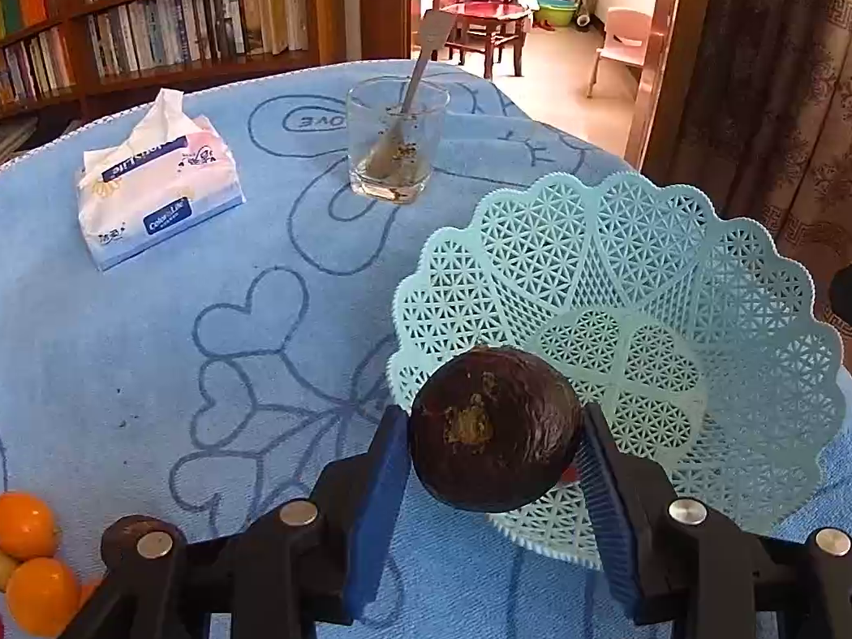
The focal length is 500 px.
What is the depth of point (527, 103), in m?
2.48
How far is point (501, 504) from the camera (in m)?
0.11
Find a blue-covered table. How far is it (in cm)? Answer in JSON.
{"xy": [174, 372], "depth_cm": 23.3}
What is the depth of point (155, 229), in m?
0.29
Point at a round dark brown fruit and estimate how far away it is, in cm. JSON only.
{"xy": [498, 429], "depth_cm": 10.8}
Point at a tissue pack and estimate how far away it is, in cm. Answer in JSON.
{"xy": [157, 185], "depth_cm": 28.5}
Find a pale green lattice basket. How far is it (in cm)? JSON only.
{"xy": [660, 274], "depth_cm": 28.2}
